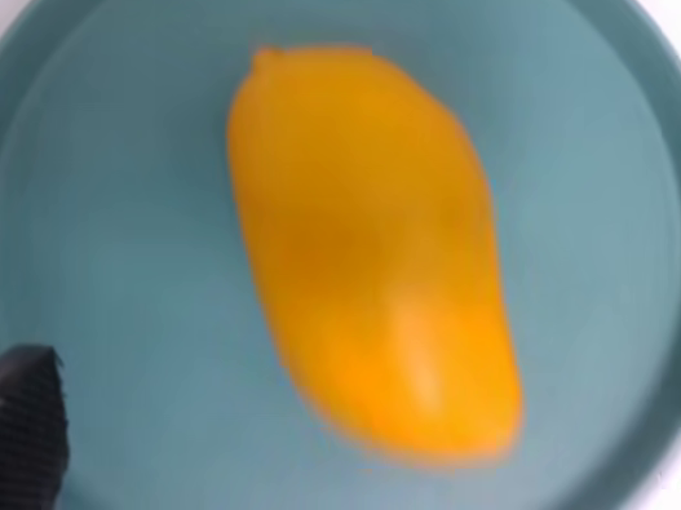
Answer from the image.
**fingertips to the mango at column 370, row 248 under 10 cm?**
yes

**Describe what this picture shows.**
A blurry close-up from above shows a yellow-orange mango on a round blue-green plate, with a dark object poking in at the left edge.

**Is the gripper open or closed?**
I can't tell, because only a small dark part is visible at the left edge.

**How far left or right should I steer the arm to line up with the plate at column 605, row 149?**
right: 7.3 cm

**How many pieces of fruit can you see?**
Just one.

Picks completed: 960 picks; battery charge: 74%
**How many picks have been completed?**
960 picks

